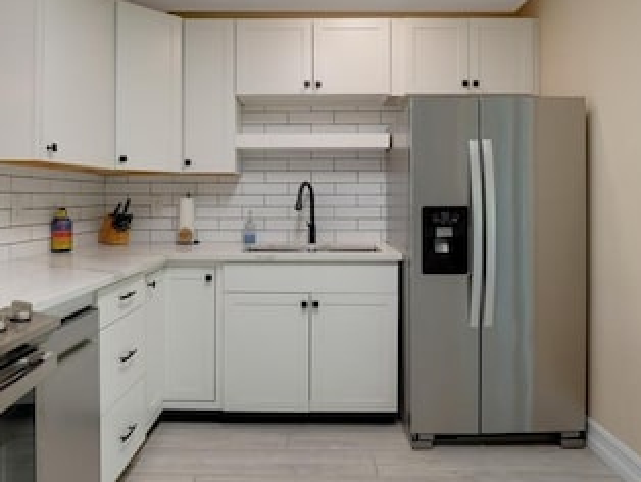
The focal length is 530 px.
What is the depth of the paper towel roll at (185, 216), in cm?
335.4
